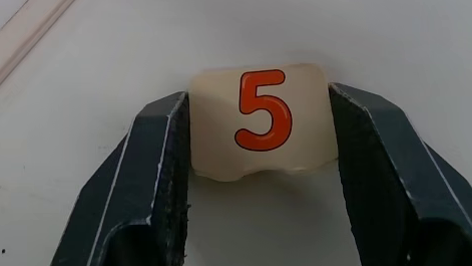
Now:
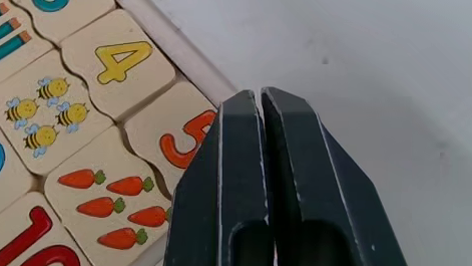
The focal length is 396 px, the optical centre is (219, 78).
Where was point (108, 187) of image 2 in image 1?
out of view
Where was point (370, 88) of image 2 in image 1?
out of view
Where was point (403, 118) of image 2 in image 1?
out of view
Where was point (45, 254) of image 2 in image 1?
out of view
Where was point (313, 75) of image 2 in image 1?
out of view
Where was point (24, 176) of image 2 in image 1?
out of view
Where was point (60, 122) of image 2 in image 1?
out of view
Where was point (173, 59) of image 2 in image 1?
out of view
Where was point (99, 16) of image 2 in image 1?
out of view
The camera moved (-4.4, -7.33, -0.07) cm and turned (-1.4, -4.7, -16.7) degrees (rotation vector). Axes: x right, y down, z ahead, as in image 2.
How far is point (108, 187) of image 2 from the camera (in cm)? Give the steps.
Match in image 1: out of view, so can't triangulate
Depth by eye ≈ 11.7 cm
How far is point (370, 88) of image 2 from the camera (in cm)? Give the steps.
Match in image 1: out of view, so can't triangulate
Depth by eye ≈ 13.7 cm
